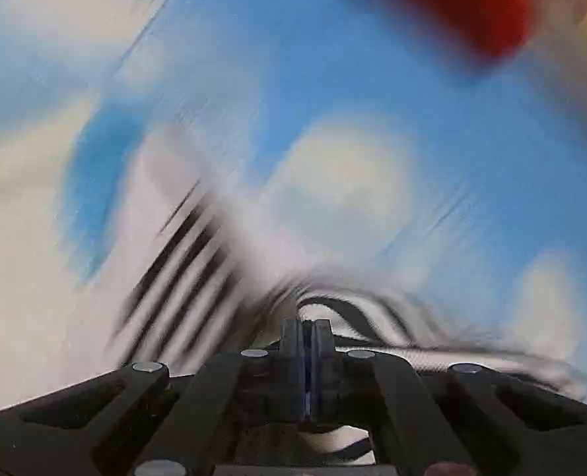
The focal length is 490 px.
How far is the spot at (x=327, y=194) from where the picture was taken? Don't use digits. Forty centimetres.
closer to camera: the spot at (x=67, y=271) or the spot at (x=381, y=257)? The spot at (x=67, y=271).
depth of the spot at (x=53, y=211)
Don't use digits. Twenty-seven centimetres.
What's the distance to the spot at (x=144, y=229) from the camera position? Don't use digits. Thirty centimetres.
